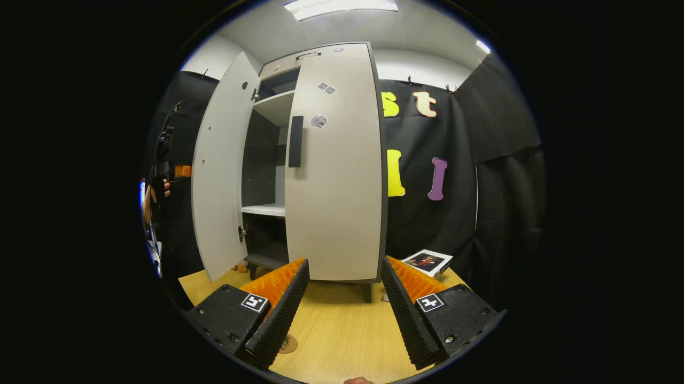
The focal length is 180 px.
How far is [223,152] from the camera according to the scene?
470 mm

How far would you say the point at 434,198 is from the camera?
92.9 centimetres

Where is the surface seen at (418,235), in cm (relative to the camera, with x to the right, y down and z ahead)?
(46.5, 27.8, 94.6)

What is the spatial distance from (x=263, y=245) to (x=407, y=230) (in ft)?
2.63

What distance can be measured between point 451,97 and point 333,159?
1.35 m

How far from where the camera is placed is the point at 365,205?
353 mm

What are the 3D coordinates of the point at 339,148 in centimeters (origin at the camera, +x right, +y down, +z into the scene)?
(-0.7, -11.9, 35.7)

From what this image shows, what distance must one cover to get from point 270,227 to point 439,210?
3.219 ft

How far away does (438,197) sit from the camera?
0.93 metres

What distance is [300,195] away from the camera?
363 mm

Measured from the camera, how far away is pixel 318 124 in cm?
36.1

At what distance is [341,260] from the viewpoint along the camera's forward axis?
1.170 ft

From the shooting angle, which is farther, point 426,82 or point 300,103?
point 426,82

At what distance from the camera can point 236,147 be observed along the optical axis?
0.54 m

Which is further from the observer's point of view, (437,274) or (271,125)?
(271,125)

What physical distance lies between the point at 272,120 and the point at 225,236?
2.154 ft

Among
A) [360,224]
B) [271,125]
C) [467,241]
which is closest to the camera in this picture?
[360,224]

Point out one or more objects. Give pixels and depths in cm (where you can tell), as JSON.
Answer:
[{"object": "white shelf", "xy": [264, 209], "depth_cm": 58.6}, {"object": "round coaster", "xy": [288, 344]}, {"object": "pale wood-grain tabletop", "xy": [342, 330]}]
